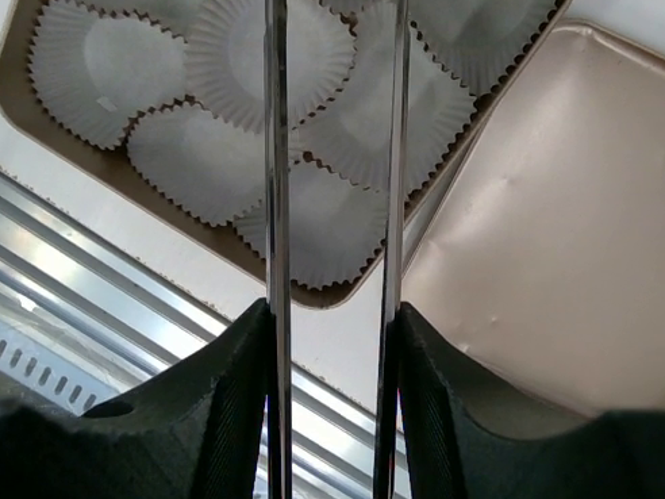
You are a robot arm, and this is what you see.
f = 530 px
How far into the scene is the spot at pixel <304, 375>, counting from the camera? ~32.9 centimeters
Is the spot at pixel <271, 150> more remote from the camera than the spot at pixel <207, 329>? no
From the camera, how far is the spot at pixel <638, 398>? ~30.2 centimeters
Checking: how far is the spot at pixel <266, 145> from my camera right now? ~24.9 centimeters
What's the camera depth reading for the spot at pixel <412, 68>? ~23.9 centimeters
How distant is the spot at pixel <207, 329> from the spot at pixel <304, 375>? ~6.6 centimeters
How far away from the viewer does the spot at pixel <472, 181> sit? ~26.7 centimeters
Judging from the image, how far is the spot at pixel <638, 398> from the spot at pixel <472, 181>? ~16.5 centimeters
